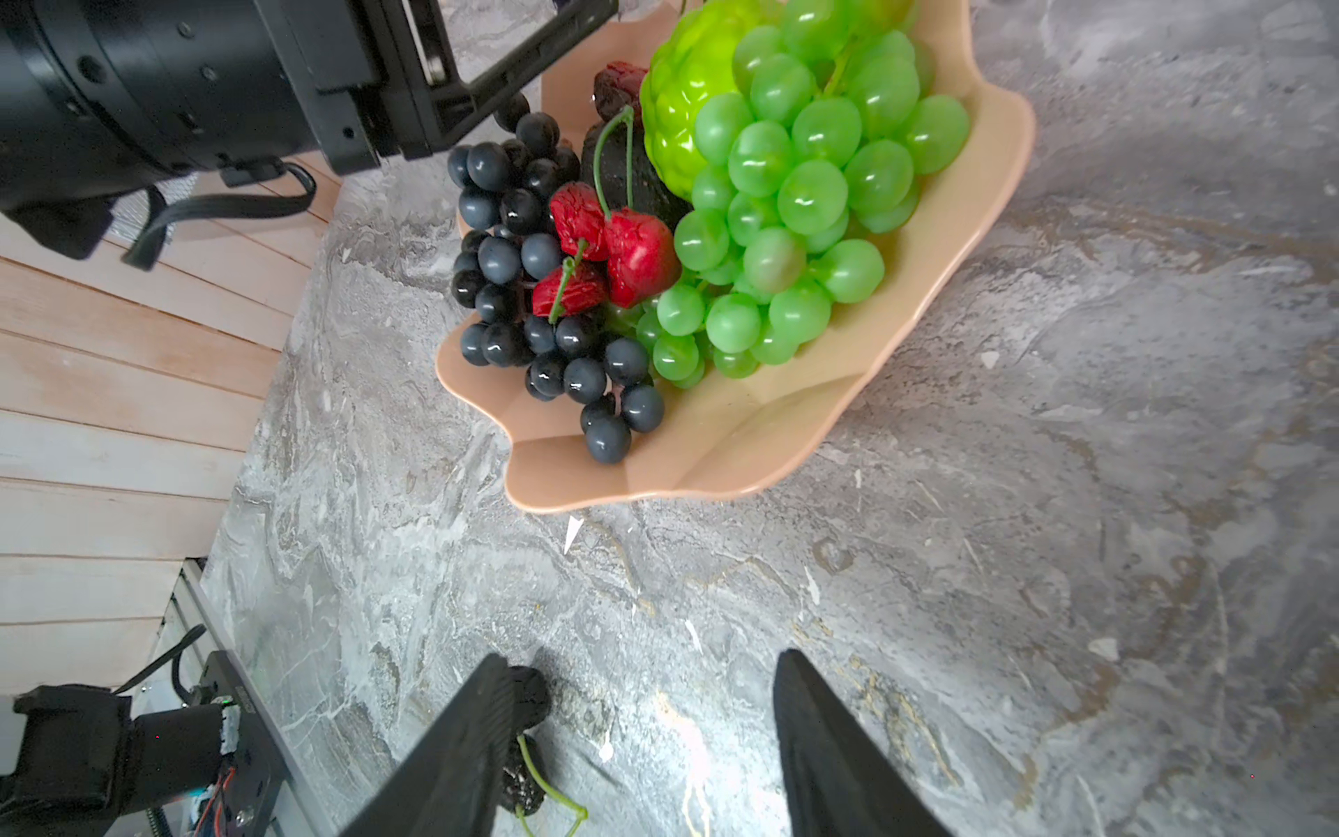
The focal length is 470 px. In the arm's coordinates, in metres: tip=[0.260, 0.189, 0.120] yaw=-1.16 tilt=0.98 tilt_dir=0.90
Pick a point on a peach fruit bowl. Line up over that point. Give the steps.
Peach fruit bowl: at (718, 443)
Going straight down, the gripper lands at: (795, 637)
Gap right in the picture ~ -0.007 m
Gap up in the picture ~ 0.062 m
Picture right, in the arm's axes = (cos(yaw), sin(yaw)) = (cos(-1.16), sin(-1.16)) = (0.399, -0.917)
Picture up, in the arm's axes = (-sin(yaw), cos(yaw)) = (0.917, 0.399)
Move = gap right * picture right + gap up * picture up = -0.007 * (0.399, -0.917) + 0.062 * (0.917, 0.399) = (0.054, 0.031) m
New position = tip + move = (0.260, 0.189) + (0.054, 0.031) = (0.314, 0.220) m
Distance to move = sqrt(0.054**2 + 0.031**2) = 0.062 m
Already lined up (within 0.02 m)? 0.062 >= 0.02, so no
